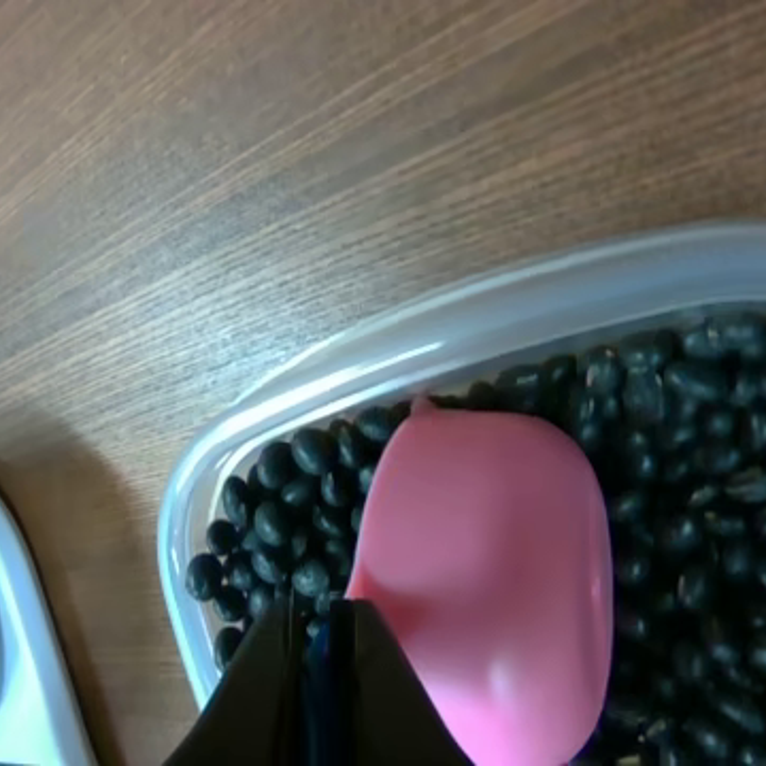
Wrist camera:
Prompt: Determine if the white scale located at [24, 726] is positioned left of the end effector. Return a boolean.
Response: True

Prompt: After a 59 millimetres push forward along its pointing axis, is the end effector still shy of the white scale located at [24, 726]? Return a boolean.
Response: True

